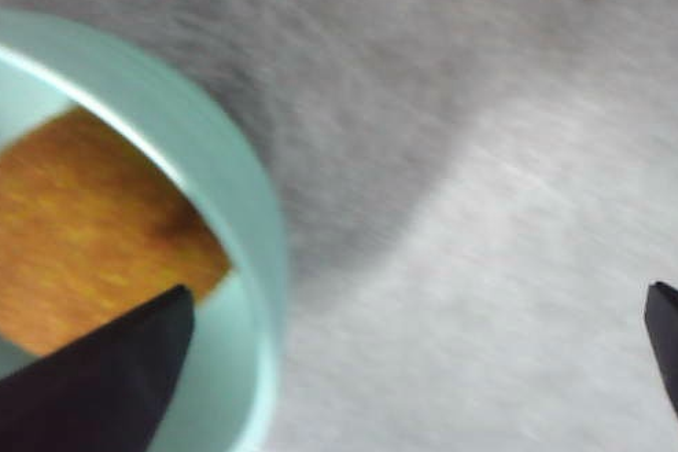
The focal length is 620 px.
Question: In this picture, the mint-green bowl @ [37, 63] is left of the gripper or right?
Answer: Left.

